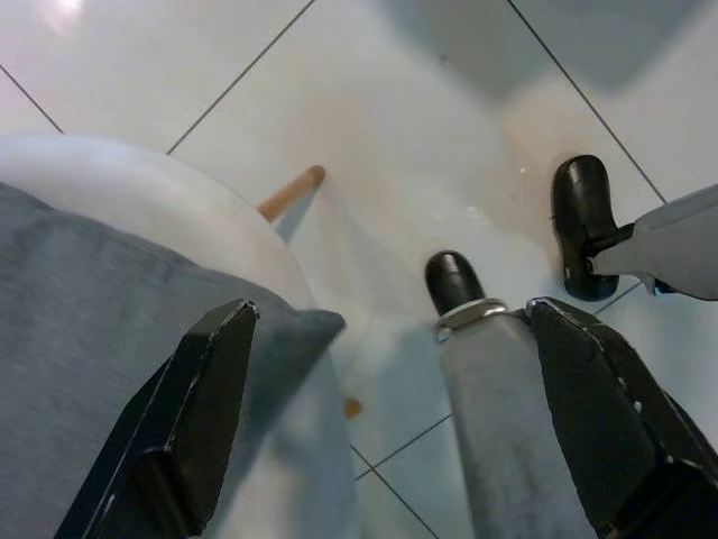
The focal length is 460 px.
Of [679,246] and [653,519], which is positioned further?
[679,246]

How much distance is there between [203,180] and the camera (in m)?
0.28

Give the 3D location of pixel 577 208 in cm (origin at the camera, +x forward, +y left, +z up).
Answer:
(59.8, -28.2, 7.7)

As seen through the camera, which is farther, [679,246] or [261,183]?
[261,183]

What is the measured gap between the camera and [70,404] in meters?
0.18

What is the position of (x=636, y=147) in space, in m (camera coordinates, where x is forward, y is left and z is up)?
(0.596, -0.360, 0.157)

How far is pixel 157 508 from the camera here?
70 millimetres

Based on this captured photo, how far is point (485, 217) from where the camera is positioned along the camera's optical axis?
2.078 feet

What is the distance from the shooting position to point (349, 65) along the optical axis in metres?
0.62

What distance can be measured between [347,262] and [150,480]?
23.72 inches

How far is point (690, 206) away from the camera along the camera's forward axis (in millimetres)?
373

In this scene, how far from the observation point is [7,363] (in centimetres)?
18.2

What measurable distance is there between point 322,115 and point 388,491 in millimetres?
594

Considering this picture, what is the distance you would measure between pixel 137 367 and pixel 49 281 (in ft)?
0.18

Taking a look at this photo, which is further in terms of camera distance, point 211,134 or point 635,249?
point 211,134

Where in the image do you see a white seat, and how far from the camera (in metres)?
[168, 180], 0.264 metres

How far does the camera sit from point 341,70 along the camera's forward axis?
62.3 cm

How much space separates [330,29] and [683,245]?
19.46 inches
